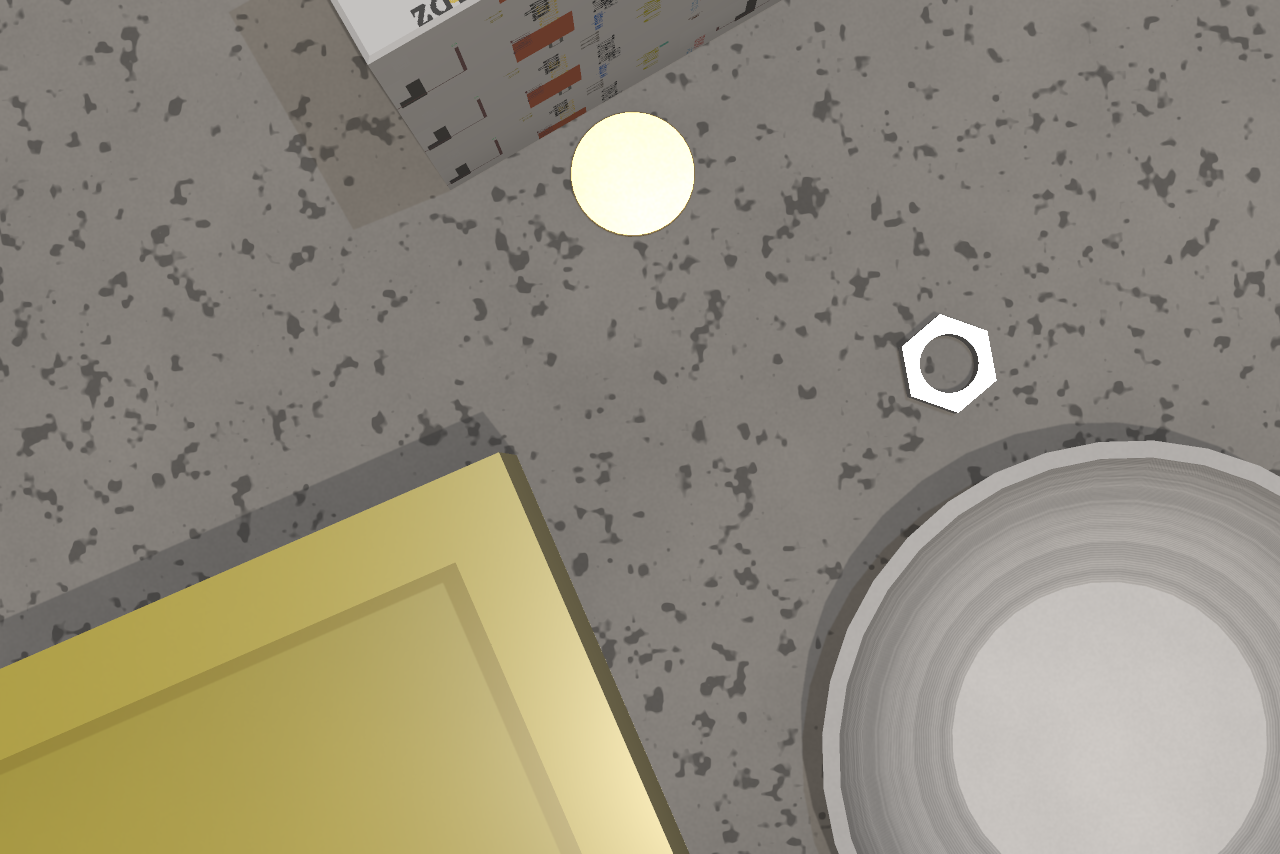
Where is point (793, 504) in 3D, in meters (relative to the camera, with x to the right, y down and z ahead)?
(0.029, 0.014, 0.592)

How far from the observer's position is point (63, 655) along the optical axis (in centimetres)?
51.7

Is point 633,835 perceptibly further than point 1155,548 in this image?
No

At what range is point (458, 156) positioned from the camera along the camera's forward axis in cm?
55.1

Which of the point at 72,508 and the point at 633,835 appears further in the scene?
the point at 72,508

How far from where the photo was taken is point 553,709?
1.696 ft

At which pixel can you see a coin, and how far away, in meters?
[632, 174], 0.591 meters

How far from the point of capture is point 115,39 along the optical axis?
59.4 centimetres

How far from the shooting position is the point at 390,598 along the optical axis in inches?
23.19

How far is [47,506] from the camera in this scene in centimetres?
59.2

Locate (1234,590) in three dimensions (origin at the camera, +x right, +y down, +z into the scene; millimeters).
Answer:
(110, 30, 584)

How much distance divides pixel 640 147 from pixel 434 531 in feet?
0.351

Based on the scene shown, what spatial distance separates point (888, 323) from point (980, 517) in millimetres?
46

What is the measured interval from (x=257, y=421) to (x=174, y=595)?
0.081 metres

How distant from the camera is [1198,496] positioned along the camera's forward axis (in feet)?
1.874

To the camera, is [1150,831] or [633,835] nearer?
[633,835]

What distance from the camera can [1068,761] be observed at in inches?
23.13

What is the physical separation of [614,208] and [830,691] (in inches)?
3.99
